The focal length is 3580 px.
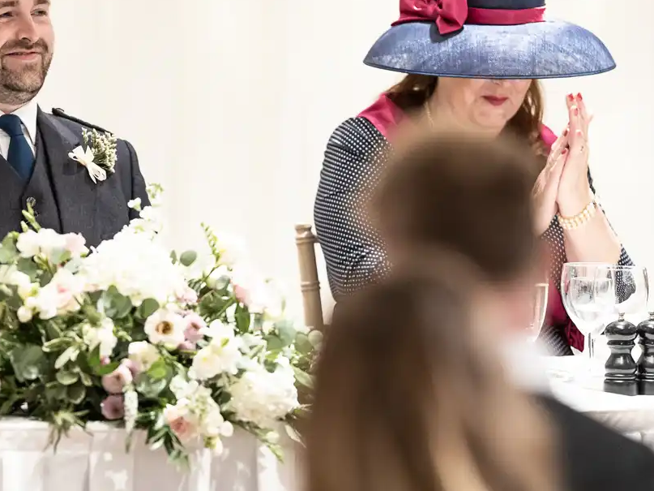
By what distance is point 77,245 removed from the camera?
6.31 m

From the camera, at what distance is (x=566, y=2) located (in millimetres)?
13002

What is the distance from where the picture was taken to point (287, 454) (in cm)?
628

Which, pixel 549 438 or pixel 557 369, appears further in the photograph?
pixel 557 369

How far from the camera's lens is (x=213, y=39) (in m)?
12.5

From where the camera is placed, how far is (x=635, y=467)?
3468 millimetres

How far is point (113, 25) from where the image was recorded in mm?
12375

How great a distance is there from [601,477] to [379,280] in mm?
486

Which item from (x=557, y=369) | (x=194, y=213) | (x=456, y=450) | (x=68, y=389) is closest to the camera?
(x=456, y=450)

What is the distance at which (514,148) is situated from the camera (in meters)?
3.80

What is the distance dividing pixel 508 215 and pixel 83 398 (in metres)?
2.56

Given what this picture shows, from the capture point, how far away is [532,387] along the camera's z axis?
362cm

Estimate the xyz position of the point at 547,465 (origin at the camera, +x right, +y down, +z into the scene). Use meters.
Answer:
(0.19, 0.19, 3.13)

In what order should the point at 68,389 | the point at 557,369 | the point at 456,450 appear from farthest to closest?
the point at 557,369, the point at 68,389, the point at 456,450

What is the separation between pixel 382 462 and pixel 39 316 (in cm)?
327

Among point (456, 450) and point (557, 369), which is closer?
point (456, 450)

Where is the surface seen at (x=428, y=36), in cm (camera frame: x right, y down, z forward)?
(24, -49, 847)

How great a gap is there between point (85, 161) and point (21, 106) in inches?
8.0

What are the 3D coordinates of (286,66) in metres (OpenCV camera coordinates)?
(-0.14, -0.63, 12.55)

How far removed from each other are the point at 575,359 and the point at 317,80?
17.4ft

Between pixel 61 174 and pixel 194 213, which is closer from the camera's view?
pixel 61 174

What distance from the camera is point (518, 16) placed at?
8.52 m

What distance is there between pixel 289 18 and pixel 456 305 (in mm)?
9676
